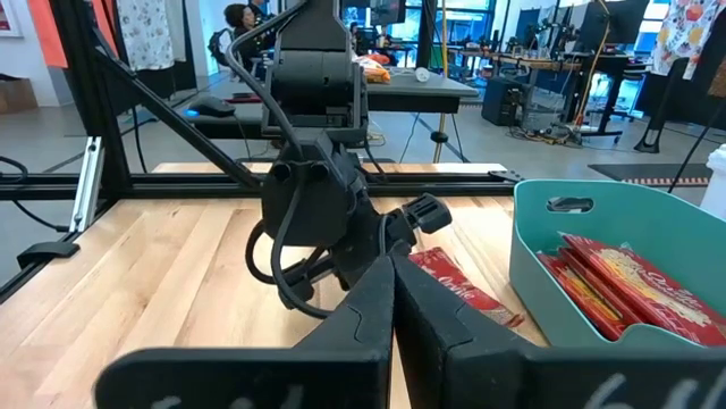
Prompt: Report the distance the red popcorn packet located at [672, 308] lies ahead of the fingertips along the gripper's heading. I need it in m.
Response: 0.176

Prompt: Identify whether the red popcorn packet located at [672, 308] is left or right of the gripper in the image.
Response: right

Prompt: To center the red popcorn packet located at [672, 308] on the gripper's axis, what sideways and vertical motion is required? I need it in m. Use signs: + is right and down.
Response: 0.267, 0.144

